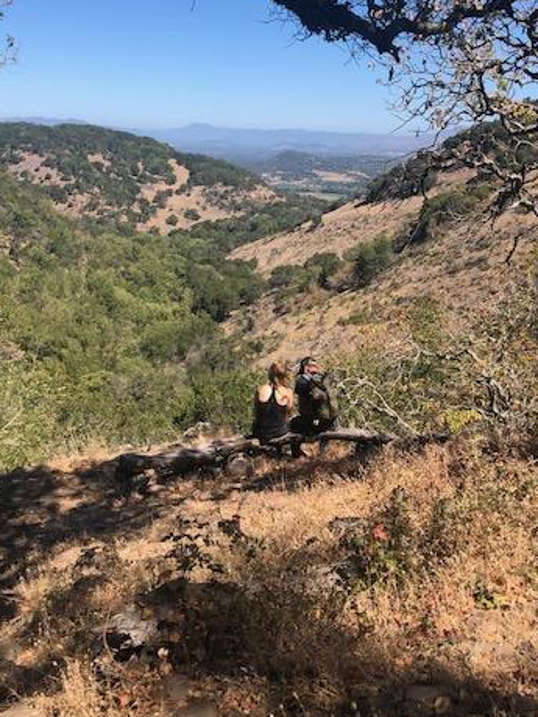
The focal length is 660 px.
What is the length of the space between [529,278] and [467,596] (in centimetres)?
1008

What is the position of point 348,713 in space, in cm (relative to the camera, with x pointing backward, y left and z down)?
(-352, -41, 181)

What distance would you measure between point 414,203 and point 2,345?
58418 millimetres

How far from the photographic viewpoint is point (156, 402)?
37.4 m

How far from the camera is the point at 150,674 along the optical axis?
4095 millimetres

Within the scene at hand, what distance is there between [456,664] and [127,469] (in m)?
6.35

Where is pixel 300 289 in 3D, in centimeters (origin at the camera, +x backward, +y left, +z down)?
(-6423, -307, -685)

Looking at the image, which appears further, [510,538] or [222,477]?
[222,477]

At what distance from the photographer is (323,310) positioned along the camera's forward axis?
53590mm

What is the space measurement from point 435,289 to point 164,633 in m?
35.9

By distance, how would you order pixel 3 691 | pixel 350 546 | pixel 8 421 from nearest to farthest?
pixel 3 691
pixel 350 546
pixel 8 421

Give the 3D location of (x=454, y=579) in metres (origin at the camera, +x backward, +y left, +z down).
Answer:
(-4.64, -1.28, 1.51)

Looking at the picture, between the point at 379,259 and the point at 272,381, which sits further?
the point at 379,259

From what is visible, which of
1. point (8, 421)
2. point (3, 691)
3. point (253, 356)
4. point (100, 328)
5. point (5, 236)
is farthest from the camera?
point (5, 236)

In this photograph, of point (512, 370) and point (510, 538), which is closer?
point (510, 538)

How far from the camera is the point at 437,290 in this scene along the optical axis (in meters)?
37.6

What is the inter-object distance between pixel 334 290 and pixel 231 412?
3946 cm

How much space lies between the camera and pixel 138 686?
3.98 meters

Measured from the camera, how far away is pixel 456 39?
222 inches

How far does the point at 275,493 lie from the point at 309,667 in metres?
3.99

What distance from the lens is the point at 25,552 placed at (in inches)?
276

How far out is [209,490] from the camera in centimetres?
855

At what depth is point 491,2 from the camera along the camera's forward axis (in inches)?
212
